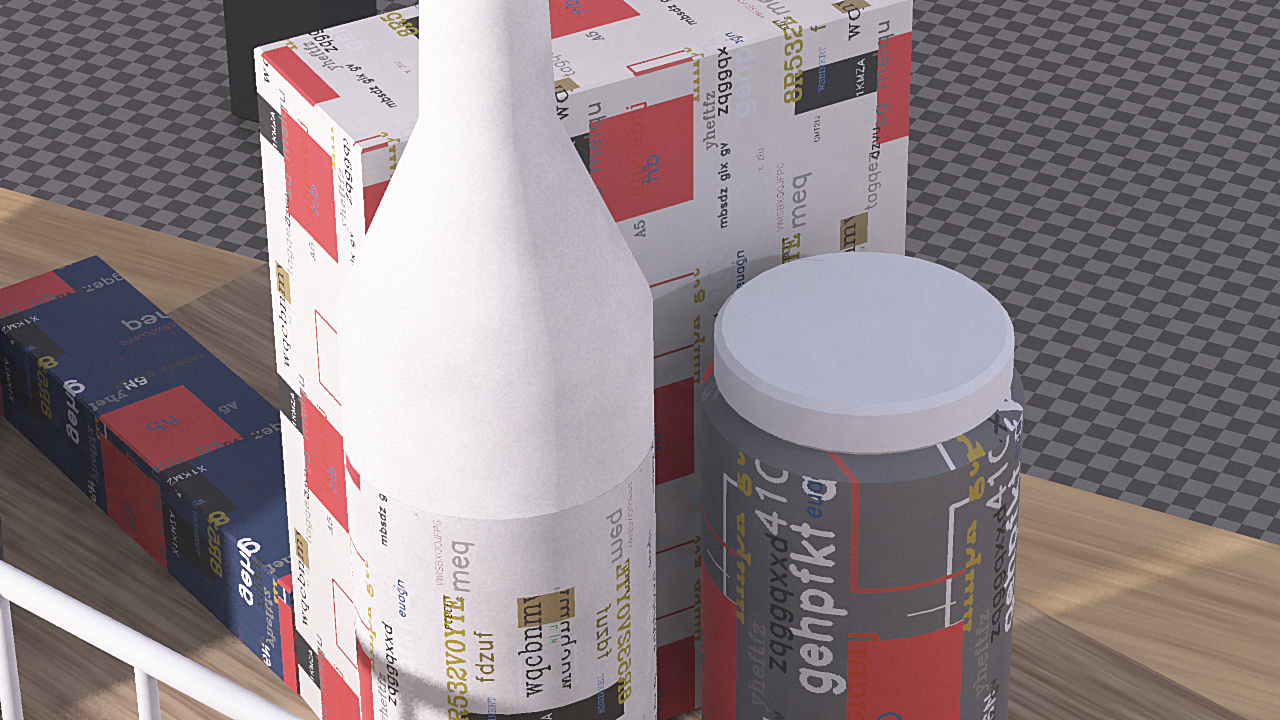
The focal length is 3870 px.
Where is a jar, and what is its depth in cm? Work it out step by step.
Location: (859, 495)
Edge pixels: (701, 486), (1019, 486)
Span in the image = 1019 - 701 = 318 px
Real span ≈ 8.1 cm
Depth = focal length * real span / span in the image = 3870 * 8.1 / 318 = 98.6 cm
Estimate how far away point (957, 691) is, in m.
1.007
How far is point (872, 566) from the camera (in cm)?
97.5
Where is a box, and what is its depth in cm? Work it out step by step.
Location: (157, 443)
Edge pixels: (119, 524), (249, 386)
Span in the image = sqrt((249 - 119)^2 + (524 - 386)^2) = 190 px
Real span ≈ 5.7 cm
Depth = focal length * real span / span in the image = 3870 * 5.7 / 190 = 116.1 cm
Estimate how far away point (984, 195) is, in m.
2.743
